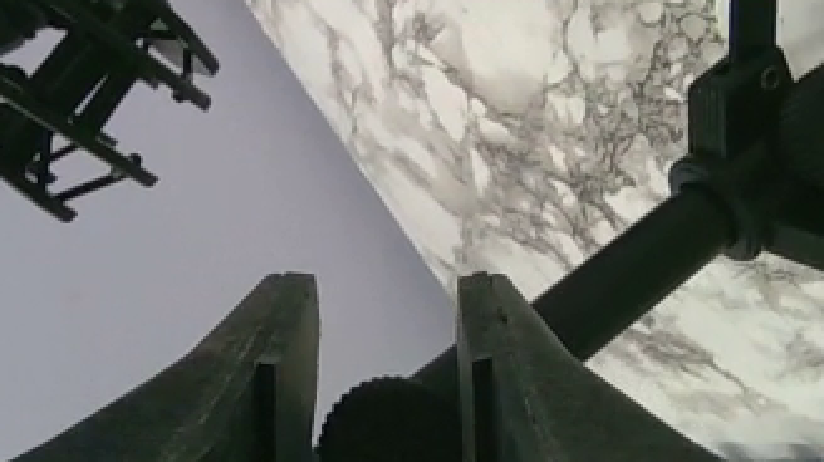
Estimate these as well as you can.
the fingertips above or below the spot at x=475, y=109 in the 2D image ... below
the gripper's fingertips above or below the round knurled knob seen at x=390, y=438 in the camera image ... above
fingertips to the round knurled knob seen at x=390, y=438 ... 2 cm
